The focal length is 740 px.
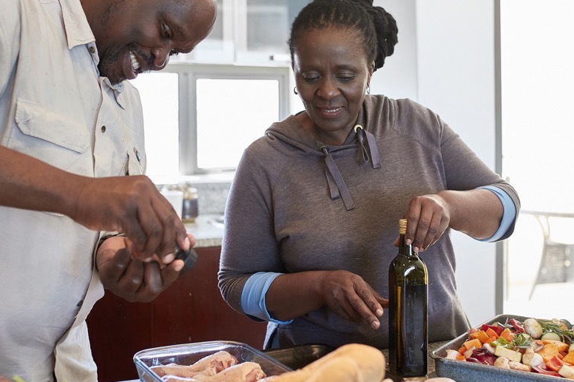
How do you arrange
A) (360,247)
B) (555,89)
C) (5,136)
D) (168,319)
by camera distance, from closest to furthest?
(5,136) → (360,247) → (168,319) → (555,89)

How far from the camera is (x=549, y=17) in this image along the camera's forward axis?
11.7 ft

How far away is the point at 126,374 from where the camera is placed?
2.95 m

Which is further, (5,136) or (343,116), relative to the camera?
(343,116)

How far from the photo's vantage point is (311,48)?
5.78ft

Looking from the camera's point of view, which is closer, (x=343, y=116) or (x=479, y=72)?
(x=343, y=116)

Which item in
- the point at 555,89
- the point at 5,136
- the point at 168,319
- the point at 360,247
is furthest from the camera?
the point at 555,89

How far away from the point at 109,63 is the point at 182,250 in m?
0.50

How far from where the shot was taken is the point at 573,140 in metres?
3.70

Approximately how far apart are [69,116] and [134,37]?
20 cm

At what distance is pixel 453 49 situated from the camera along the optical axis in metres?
3.18

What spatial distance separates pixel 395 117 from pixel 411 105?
0.08 meters

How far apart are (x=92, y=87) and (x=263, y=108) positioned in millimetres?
2430

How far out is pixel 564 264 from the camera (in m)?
3.73

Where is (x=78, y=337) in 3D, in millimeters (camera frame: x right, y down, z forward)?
(-446, 314, 1549)

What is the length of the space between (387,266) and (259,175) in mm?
384

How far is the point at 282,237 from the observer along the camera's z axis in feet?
5.88

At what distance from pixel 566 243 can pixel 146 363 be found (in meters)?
2.91

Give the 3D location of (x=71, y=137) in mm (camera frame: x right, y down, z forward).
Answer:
(-409, -103, 1380)

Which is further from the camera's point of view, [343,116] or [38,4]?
[343,116]

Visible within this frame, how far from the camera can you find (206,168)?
148 inches

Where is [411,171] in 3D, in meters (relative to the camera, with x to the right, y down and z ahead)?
(0.31, -0.05, 1.87)

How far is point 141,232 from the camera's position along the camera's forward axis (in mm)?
1080
